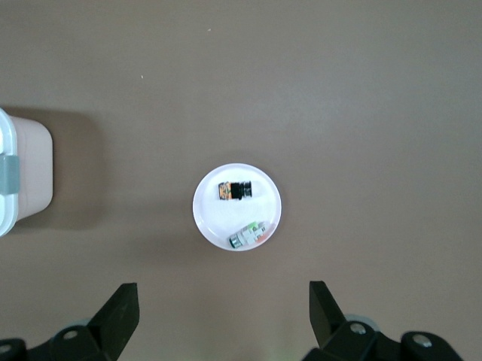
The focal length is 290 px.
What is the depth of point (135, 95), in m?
0.61
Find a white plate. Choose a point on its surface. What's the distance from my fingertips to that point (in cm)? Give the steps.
Where the fingertips would meet: at (223, 287), depth ~ 16.4 cm
White plate: at (220, 218), depth ~ 62.7 cm
Ahead = object depth - fingertip depth = 62.7 - 16.4 = 46.3 cm
Right of the fingertips ~ -3.7 cm
Down from the fingertips ~ 1.9 cm
Total distance = sqrt(ahead**2 + right**2 + down**2) = sqrt(46.3**2 + (-3.7)**2 + 1.9**2) = 46.5 cm
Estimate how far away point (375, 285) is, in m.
0.63
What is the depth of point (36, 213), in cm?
64.3
